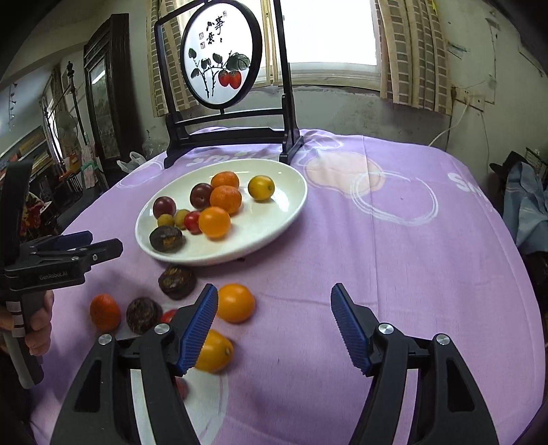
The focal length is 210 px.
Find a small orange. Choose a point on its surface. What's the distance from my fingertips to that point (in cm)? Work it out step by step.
Where the fingertips would meet: pixel (276, 291), depth ≈ 12.9 cm
Small orange: pixel (214, 220), depth ≈ 23.6 cm
Ahead = object depth - fingertip depth = 23.6 - 12.9 = 10.7 cm
Right of the fingertips ≈ -7.1 cm
Down from the fingertips ≈ -5.1 cm
Distance = sqrt(ahead^2 + right^2 + down^2) = sqrt(10.7^2 + (-7.1)^2 + (-5.1)^2) = 13.8 cm
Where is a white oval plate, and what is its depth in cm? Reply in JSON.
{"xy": [259, 223], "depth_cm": 27.2}
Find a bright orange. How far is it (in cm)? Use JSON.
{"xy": [225, 178], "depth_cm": 31.0}
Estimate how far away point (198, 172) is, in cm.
37.5
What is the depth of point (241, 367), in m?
0.147
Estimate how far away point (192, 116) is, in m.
1.137
